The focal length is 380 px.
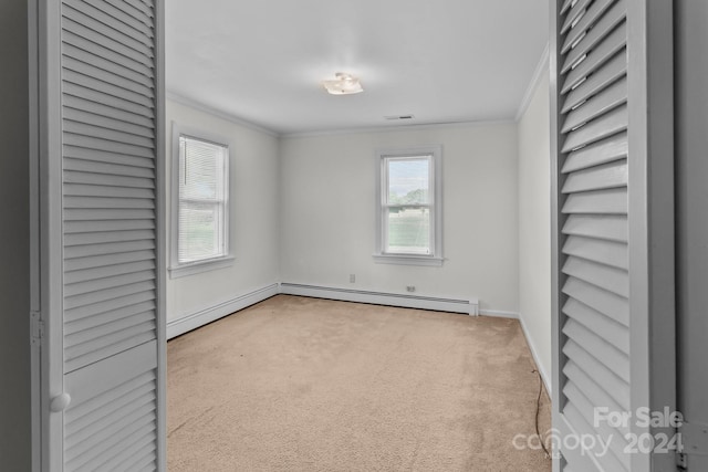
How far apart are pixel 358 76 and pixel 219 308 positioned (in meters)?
3.16

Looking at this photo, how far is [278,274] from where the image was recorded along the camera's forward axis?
6.02m

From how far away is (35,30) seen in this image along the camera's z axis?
2.88ft

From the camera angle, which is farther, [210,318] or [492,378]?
[210,318]

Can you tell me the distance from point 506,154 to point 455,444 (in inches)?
147

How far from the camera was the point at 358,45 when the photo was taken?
272 cm

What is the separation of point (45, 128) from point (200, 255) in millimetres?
3725

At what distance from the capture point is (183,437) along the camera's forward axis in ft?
7.23

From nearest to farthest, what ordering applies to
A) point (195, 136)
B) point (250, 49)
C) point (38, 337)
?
1. point (38, 337)
2. point (250, 49)
3. point (195, 136)

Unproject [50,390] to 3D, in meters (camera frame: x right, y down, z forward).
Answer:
(-0.73, 0.37, 0.90)

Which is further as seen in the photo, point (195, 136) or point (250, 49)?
point (195, 136)

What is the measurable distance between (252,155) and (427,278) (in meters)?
2.98

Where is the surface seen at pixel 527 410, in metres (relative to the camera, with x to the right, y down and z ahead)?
(1.16, 1.17, 2.53)

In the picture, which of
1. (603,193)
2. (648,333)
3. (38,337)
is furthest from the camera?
(38,337)

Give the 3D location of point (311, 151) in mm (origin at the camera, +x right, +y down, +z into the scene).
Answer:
(-656, -1295, 5793)

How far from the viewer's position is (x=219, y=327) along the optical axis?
4.33 metres

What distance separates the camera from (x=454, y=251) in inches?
200

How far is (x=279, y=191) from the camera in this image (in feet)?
19.6

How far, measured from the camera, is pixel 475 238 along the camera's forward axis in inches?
196

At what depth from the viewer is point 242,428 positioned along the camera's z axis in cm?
230

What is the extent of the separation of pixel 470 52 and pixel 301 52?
1.26 meters

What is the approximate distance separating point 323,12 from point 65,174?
1872 millimetres
